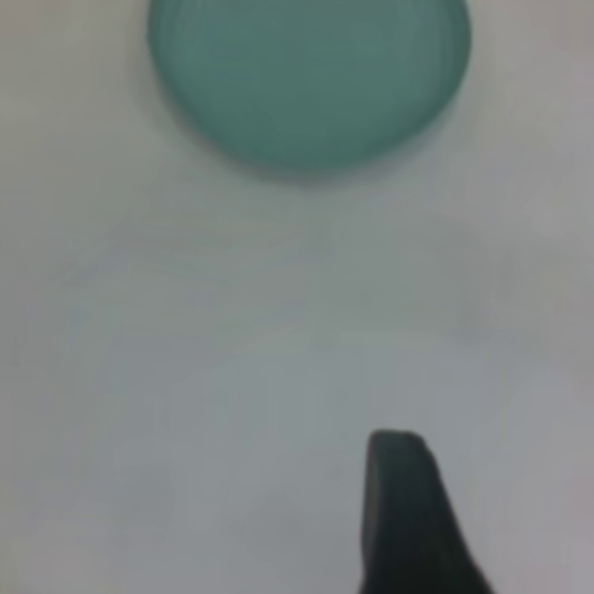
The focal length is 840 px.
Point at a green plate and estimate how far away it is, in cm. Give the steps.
Position in the image: (308, 55)
Endpoints: (154, 59), (468, 59)
Size in pixels = 468 - 154 = 314 px
Real size ≈ 19.9 cm
Depth = focal length × real size / size in pixels = 840 × 19.9 / 314 = 53.2 cm
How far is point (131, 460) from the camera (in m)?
0.46
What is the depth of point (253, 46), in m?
0.55
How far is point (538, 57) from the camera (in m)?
0.55
